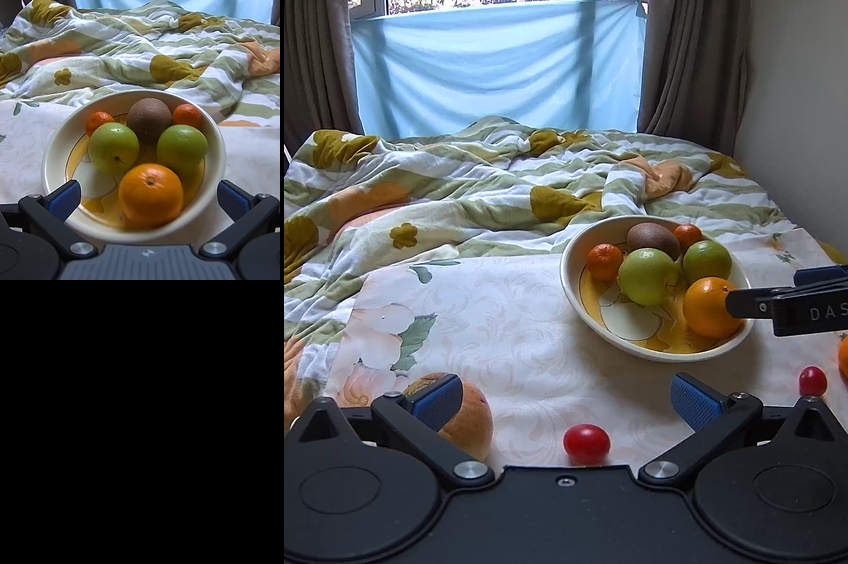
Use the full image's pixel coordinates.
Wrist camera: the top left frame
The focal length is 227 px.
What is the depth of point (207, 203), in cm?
18.3
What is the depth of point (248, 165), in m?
0.239
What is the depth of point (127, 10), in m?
1.175
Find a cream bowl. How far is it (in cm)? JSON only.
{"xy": [53, 160], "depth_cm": 23.8}
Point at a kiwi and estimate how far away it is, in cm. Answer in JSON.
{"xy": [149, 120], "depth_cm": 24.7}
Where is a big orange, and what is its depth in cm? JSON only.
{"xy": [150, 195], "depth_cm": 17.4}
